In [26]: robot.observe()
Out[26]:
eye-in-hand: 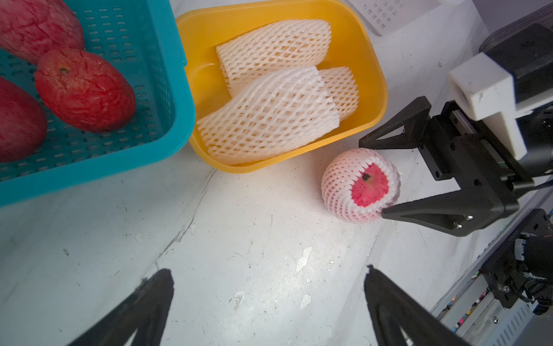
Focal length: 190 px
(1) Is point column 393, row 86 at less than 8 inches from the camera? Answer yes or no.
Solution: No
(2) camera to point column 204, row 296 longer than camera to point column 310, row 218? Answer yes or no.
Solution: No
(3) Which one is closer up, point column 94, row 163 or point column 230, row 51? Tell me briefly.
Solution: Point column 94, row 163, it seems.
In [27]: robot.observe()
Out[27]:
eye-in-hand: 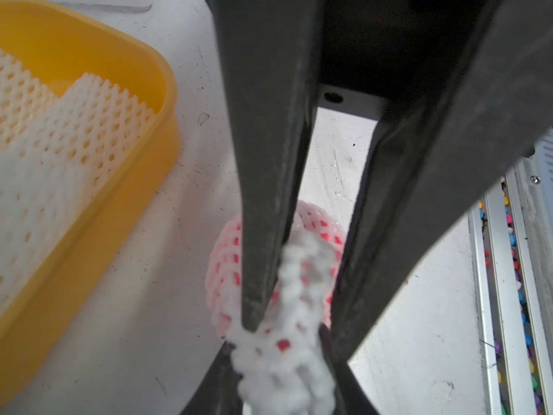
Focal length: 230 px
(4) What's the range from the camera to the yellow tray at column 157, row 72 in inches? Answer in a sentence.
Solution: I'd estimate 6.6 inches.
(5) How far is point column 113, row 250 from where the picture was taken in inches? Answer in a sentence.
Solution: The depth is 6.5 inches.
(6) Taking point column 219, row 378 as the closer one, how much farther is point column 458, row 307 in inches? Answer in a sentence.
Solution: It's 5.1 inches farther away.
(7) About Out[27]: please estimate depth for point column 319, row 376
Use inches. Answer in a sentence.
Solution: I'd estimate 2.7 inches.
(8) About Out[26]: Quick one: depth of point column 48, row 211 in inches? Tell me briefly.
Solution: About 7.7 inches from the camera.
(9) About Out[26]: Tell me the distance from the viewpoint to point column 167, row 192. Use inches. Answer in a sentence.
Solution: It's about 8.9 inches away.
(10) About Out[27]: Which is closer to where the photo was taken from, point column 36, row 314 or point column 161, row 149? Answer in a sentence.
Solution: Point column 36, row 314 is closest.
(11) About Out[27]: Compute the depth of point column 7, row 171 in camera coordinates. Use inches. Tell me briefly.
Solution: Approximately 3.7 inches.
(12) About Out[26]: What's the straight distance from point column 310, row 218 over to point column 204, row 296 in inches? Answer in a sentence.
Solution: I get 6.1 inches.
